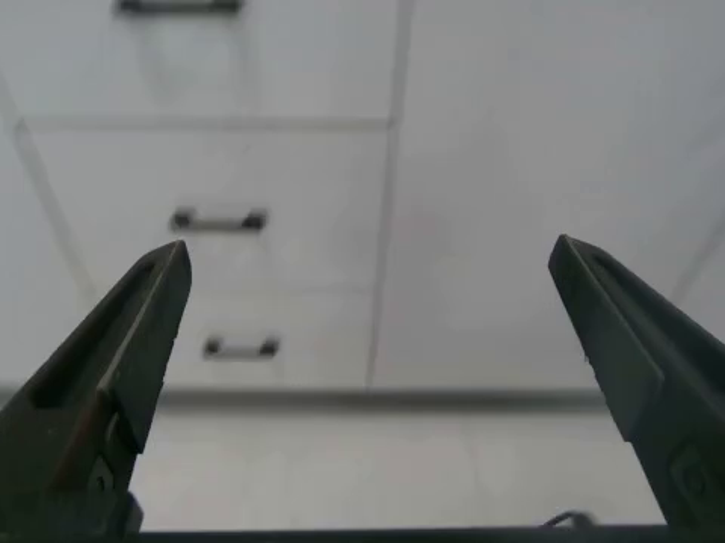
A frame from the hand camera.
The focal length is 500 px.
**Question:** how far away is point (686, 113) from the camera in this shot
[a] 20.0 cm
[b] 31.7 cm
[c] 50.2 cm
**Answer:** c

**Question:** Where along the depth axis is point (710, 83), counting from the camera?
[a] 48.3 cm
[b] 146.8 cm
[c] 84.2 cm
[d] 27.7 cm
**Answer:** a

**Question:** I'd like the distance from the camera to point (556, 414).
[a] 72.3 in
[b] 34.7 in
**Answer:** b

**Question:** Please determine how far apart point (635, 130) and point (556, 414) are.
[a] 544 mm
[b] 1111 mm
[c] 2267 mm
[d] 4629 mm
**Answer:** a

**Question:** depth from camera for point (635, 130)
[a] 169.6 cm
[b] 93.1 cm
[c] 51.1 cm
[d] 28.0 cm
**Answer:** c

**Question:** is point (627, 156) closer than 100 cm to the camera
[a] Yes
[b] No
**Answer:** a

